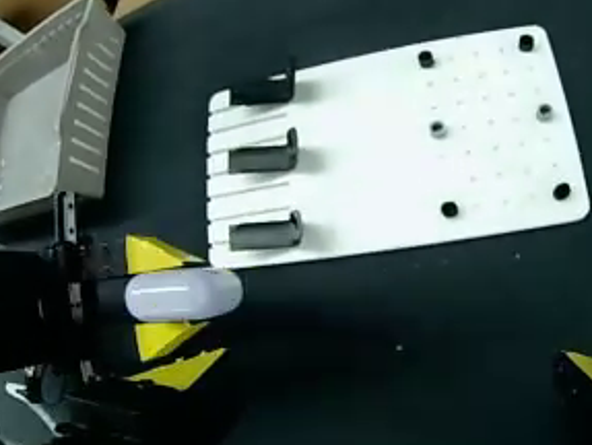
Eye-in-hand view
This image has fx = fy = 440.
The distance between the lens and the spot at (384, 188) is 312 millimetres.
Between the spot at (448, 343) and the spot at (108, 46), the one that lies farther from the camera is the spot at (108, 46).
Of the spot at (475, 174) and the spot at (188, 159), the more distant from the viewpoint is the spot at (188, 159).
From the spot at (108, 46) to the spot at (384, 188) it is 378 millimetres.
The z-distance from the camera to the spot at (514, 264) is 272 millimetres.
